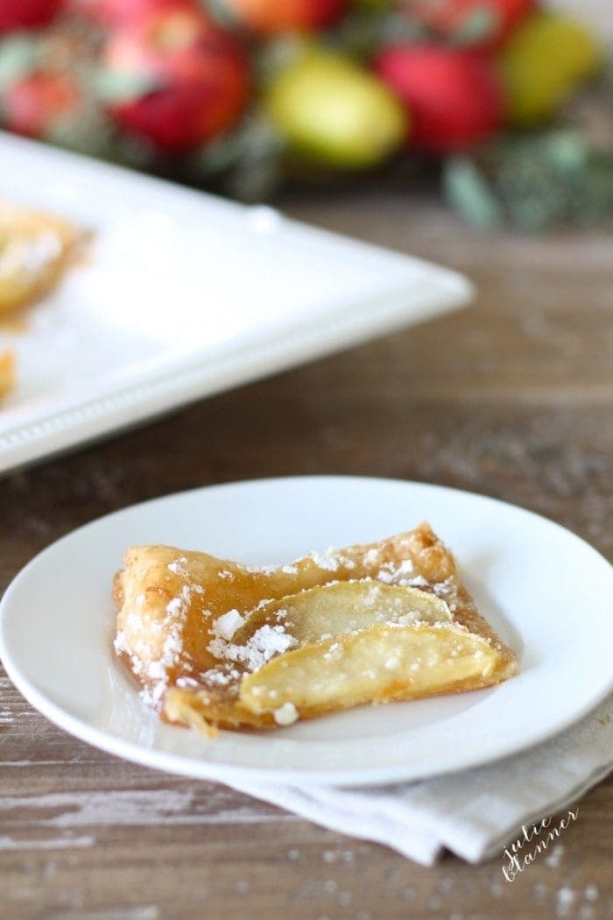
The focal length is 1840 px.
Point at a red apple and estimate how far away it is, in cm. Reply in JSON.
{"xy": [179, 79], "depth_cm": 95.3}
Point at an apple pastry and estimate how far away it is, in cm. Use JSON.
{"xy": [300, 631], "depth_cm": 45.6}
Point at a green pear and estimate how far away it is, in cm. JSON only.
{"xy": [335, 111], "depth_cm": 98.6}
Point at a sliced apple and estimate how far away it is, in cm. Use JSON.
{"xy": [370, 668], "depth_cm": 43.7}
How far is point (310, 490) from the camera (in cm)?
54.0
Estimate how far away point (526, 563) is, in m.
0.50
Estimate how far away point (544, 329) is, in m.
0.80
